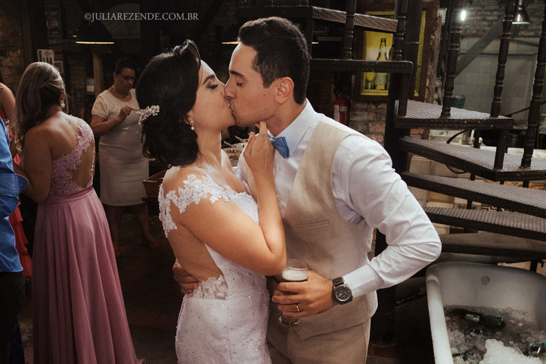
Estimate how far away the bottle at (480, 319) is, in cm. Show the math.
Edge pixels: (447, 311), (505, 325)
True size ≈ 30.4 cm
Size in pixels = √((505 − 447)² + (325 − 311)²) = 60 px
Focal length ≈ 410 px
Distance from the camera = focal length × true size ÷ size in pixels = 410 × 30.4 ÷ 60 = 207.7 cm
